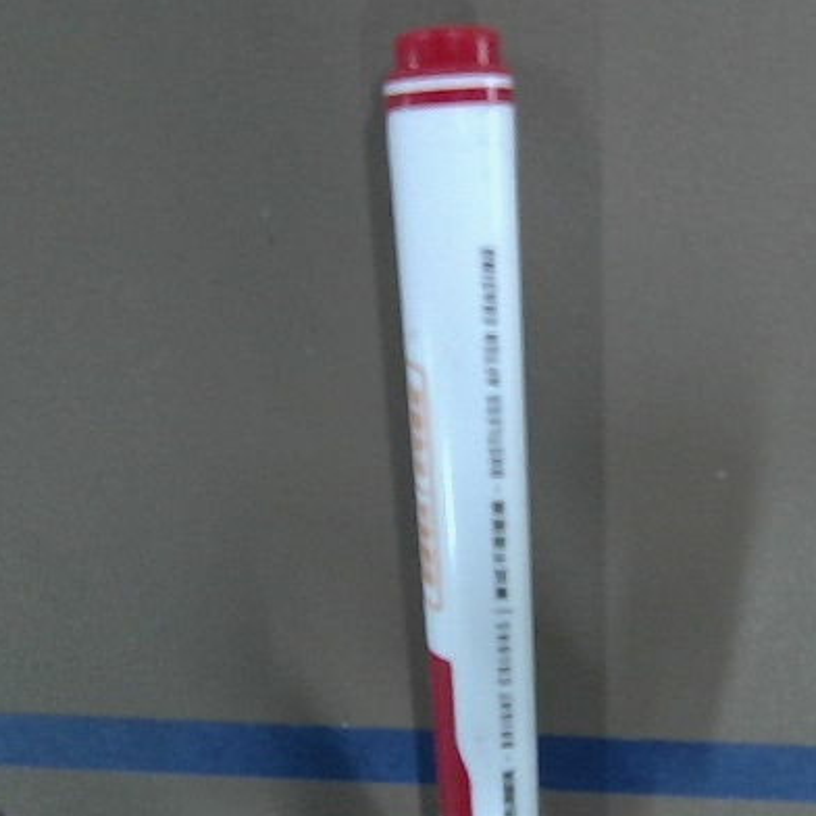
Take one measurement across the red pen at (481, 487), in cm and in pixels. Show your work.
Physical size ≈ 1.5 cm
Edges: (416, 492), (528, 484)
Size in the image = sqrt((528 - 416)^2 + (492 - 484)^2) = 112 px
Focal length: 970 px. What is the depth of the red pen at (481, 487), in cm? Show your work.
Distance = focal length * physical size / size in the image = 970 * 1.5 / 112 = 13.0 cm
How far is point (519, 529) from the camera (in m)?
0.128
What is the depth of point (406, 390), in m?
0.137
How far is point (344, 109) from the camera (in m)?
0.126
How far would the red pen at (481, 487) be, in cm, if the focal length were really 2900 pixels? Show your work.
Distance = focal length * physical size / size in the image = 2900 * 1.5 / 112 = 38.8 cm
